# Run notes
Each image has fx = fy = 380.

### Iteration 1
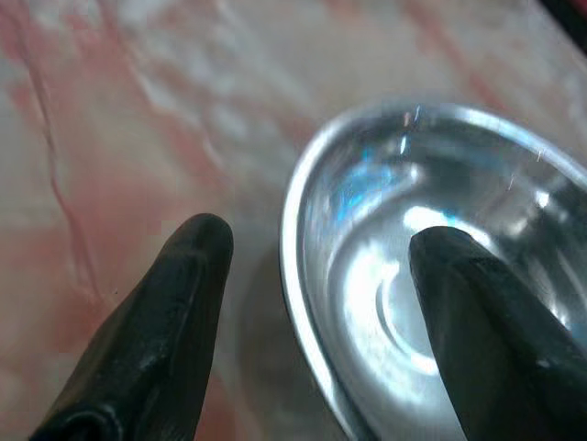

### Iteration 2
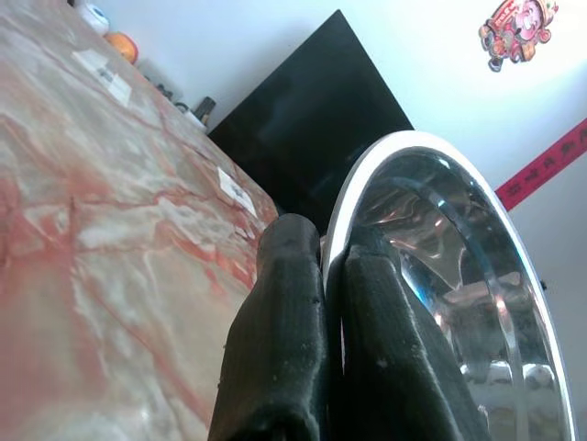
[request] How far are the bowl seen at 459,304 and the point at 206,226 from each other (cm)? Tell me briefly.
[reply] Estimated: 36.7 cm.
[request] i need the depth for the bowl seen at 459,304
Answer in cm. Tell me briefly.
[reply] That's 18.1 cm.
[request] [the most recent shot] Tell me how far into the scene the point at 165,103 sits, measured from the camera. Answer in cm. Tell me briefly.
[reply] Maybe 75.7 cm.
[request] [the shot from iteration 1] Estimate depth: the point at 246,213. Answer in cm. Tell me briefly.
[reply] I'd estimate 15.9 cm.
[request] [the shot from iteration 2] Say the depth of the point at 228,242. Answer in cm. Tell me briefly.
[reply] The depth is 51.5 cm.
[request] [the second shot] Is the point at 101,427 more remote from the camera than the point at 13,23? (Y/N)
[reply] N
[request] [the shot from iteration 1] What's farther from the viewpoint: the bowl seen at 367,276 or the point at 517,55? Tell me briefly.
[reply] The point at 517,55 is further away.
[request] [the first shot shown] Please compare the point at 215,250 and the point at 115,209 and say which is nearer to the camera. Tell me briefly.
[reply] It's the point at 215,250.
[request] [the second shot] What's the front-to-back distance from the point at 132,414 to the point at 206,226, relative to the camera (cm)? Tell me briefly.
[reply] Around 27.6 cm deeper.
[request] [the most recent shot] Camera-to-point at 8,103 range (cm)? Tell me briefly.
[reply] It's roughly 32.4 cm from the lens.
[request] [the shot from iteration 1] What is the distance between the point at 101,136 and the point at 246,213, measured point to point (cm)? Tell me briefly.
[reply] Best guess: 7.2 cm.
